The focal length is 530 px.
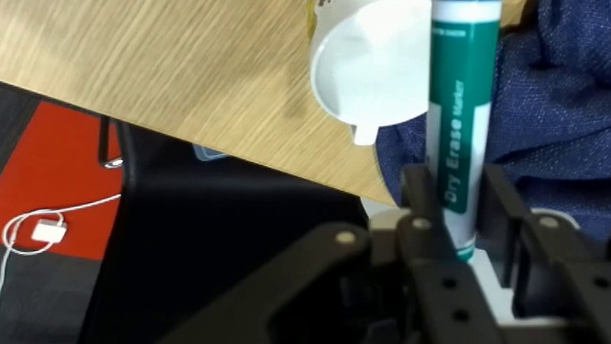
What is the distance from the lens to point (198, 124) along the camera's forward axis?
0.42m

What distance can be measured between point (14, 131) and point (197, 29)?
43.80 inches

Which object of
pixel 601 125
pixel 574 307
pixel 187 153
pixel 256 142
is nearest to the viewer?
pixel 574 307

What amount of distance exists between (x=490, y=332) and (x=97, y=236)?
65.42 inches

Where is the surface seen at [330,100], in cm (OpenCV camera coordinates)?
(1.5, -4.2, 30.7)

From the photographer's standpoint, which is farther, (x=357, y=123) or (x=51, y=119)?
(x=51, y=119)

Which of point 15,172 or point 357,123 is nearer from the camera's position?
point 357,123

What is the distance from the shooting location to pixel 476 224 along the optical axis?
6.53 inches

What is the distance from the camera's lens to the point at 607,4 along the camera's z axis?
35.0cm

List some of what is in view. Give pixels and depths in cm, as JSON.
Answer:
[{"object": "white mug", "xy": [372, 60], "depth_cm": 28.8}, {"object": "marker", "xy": [463, 81], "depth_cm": 13.9}]

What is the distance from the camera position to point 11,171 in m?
1.39

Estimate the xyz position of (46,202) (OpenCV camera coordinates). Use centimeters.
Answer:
(-68.4, 7.8, 149.4)

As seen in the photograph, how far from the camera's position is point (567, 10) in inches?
13.72

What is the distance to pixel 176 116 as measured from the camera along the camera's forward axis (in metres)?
0.41

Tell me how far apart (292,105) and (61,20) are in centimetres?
16.6

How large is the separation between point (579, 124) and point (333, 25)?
208 millimetres

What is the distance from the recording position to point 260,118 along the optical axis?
1.393ft

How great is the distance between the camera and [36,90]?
37.7 cm
